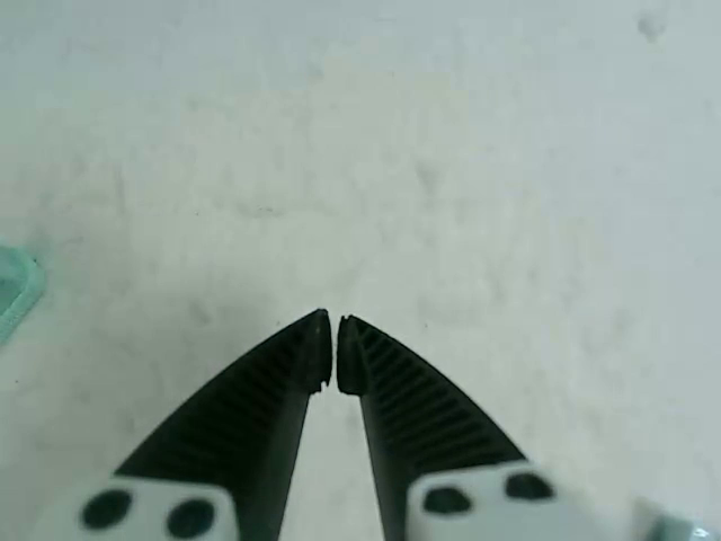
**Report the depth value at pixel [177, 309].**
205 mm.

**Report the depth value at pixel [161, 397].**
193 mm.

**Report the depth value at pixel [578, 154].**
238 mm.

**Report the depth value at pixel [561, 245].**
220 mm.

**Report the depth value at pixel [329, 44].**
262 mm.

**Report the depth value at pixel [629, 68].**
258 mm.

